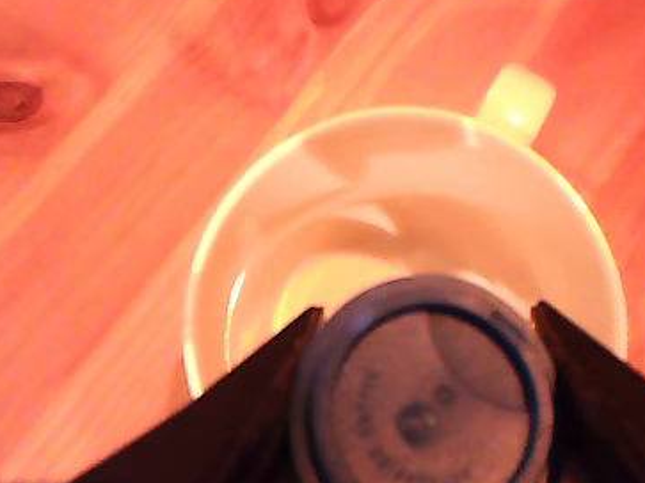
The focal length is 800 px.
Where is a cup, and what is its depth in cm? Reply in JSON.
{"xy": [381, 194], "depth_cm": 18.5}
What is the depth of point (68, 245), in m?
0.23
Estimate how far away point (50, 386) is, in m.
0.22
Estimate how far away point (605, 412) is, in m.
0.09
